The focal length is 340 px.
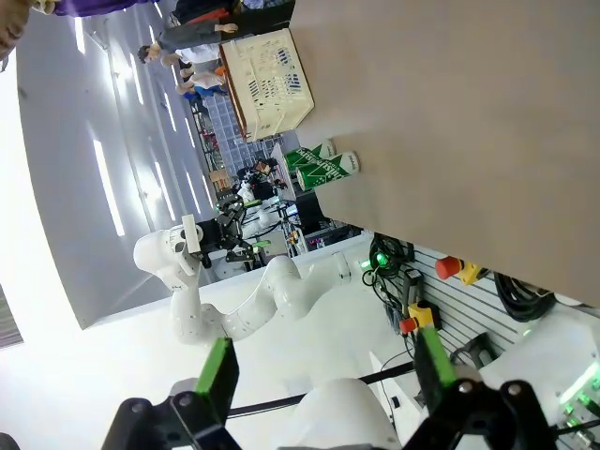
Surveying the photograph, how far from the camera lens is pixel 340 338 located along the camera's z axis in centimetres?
159.7

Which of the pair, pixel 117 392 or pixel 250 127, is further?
pixel 117 392

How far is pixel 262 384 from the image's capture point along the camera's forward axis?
160.2cm

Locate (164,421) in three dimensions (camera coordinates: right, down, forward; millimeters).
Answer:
(-38, 57, 88)

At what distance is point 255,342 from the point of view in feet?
5.199

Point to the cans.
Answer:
(323,162)

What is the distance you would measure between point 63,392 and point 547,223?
2.413m

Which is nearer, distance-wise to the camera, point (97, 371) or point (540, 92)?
point (540, 92)

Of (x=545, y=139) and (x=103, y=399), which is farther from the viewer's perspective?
(x=103, y=399)

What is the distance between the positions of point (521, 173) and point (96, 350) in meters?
2.020

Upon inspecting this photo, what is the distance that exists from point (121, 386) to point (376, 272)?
1.565 meters

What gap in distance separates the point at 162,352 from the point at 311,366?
2.510 ft

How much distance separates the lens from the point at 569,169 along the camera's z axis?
219 millimetres

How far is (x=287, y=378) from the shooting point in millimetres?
1603

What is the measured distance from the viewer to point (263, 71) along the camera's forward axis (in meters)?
0.810

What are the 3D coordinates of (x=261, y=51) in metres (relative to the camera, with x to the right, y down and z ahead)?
(-0.079, -0.482, 0.803)

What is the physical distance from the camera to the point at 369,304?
1.586 meters

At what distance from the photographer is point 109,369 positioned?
5.348 feet
